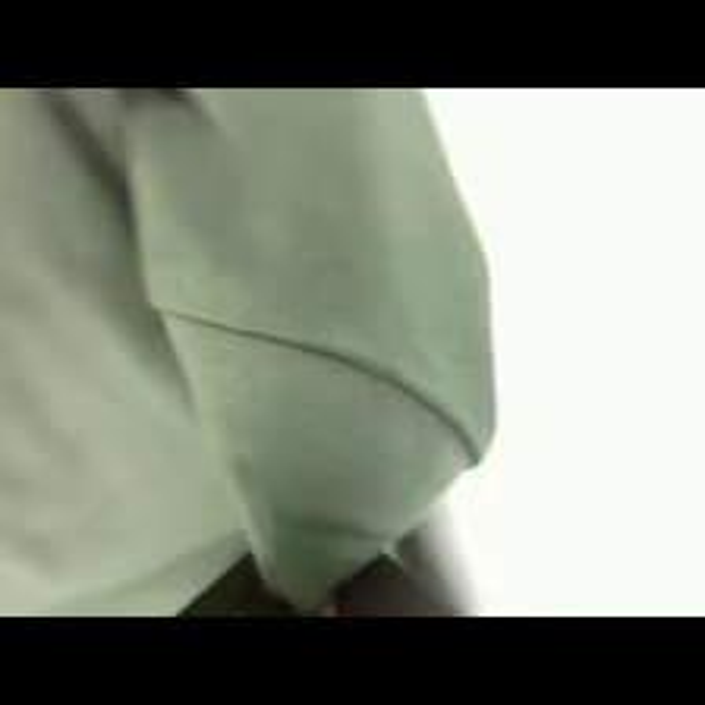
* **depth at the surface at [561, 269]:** 7 inches
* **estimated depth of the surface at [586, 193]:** 7 inches
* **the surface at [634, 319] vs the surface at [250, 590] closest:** the surface at [250, 590]
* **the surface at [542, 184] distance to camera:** 7 inches
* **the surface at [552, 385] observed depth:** 8 inches
